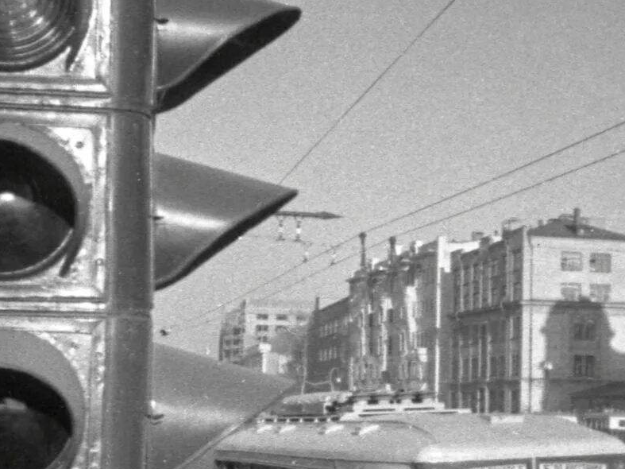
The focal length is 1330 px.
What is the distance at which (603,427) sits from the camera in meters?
61.4

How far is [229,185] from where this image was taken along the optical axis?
309 centimetres

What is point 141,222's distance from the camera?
112 inches

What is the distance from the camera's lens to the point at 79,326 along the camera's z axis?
2.75 meters

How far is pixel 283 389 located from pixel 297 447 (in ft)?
34.6

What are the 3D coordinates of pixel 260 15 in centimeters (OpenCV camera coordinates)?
(-11, -49, 306)

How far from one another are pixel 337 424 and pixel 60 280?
10.7 metres

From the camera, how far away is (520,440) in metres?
11.1

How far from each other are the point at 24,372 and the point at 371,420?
1042 cm

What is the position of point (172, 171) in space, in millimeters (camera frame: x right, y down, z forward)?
(-316, -143, 3091)

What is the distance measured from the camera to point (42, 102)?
9.31 feet

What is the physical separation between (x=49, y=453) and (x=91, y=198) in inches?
20.8

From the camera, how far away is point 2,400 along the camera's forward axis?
8.96 feet

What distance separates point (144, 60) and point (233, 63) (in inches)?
13.3

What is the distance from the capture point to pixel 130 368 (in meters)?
2.76

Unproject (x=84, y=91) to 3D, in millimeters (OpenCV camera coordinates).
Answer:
(-469, -295, 2831)

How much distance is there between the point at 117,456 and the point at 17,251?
18.6 inches

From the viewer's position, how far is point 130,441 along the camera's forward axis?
2722 mm
